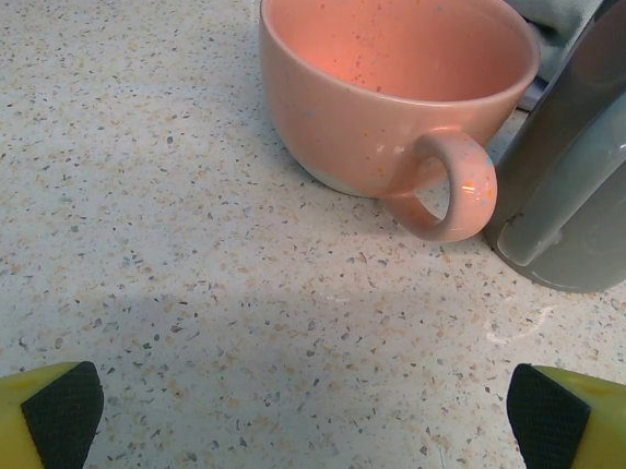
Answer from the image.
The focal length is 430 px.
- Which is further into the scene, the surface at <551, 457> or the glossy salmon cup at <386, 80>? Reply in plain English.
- Checking the surface at <551, 457> against the glossy salmon cup at <386, 80>, the farther from the camera turns out to be the glossy salmon cup at <386, 80>.
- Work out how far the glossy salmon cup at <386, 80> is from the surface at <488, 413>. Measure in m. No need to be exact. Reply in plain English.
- distance from the glossy salmon cup at <386, 80> to the surface at <488, 413> is roughly 0.17 metres
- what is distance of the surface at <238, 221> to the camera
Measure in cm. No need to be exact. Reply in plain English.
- The camera is separated from the surface at <238, 221> by 20 centimetres.
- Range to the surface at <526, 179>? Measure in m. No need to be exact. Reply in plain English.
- The surface at <526, 179> appears at a camera distance of 0.18 metres.
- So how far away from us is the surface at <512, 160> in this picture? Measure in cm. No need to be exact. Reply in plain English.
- Relative to the camera, the surface at <512, 160> sits at a depth of 19 centimetres.
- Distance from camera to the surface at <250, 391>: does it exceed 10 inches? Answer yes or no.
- no
